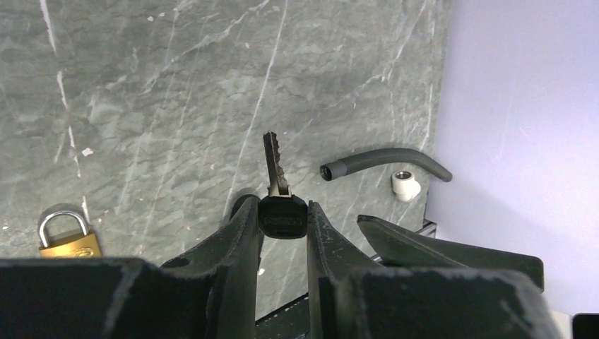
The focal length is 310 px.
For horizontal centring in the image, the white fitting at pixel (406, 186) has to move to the left.
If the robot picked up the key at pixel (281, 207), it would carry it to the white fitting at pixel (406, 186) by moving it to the right in the frame.
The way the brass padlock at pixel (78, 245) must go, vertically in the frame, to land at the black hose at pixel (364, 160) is up.
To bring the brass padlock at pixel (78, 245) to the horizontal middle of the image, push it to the right.
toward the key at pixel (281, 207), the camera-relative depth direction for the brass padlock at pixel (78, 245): closer
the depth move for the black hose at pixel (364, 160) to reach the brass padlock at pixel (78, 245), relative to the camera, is closer
